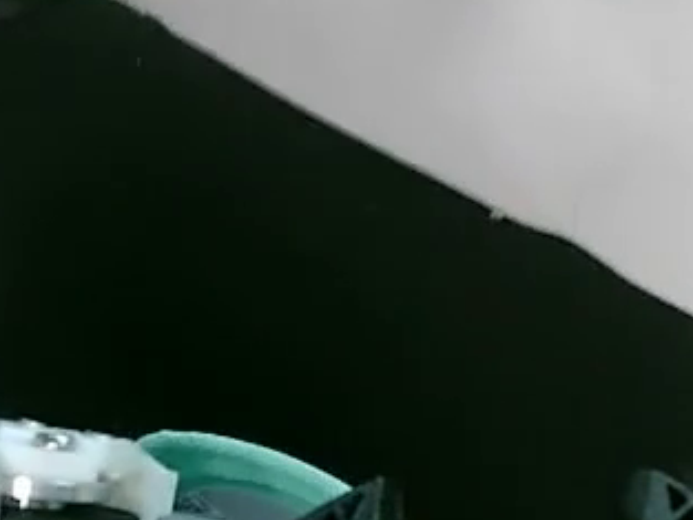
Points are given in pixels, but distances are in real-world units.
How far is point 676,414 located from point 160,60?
420 mm

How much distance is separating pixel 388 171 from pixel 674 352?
20.5cm

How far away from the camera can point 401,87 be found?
55.7cm

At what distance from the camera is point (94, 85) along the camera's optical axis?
682 millimetres

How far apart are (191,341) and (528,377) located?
0.558ft

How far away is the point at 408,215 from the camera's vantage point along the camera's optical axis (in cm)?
57.1

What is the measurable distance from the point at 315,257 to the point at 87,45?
0.27m

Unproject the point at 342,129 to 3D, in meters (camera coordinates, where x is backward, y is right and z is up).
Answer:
(-0.617, -0.002, 0.078)

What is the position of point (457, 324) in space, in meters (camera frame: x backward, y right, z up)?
(-0.511, 0.056, -0.033)

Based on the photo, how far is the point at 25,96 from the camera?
2.212ft

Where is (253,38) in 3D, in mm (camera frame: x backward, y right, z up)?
(-630, -55, 132)

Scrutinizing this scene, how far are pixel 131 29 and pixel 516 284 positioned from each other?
354mm

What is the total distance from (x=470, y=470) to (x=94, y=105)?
1.183 feet

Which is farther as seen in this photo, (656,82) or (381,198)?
(381,198)

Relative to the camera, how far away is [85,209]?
595mm

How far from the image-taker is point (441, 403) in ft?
1.56

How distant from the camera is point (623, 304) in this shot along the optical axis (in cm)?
50.9

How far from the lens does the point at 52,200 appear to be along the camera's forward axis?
60.1 cm

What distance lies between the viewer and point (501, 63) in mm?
493
